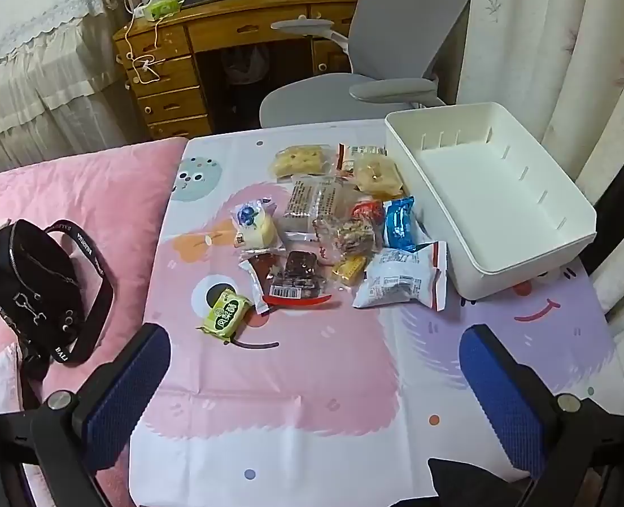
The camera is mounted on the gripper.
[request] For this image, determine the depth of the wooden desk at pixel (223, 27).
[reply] about 1130 mm
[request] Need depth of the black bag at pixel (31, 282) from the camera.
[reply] about 491 mm
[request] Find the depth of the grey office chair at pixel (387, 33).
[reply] about 883 mm
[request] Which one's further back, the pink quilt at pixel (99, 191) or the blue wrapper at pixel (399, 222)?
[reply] the pink quilt
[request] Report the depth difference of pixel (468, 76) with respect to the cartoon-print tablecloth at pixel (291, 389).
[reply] about 304 mm
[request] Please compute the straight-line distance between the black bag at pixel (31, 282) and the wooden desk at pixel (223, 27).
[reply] about 1154 mm
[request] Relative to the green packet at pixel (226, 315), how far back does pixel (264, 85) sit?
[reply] about 1306 mm
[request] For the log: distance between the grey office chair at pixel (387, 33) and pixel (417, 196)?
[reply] about 709 mm
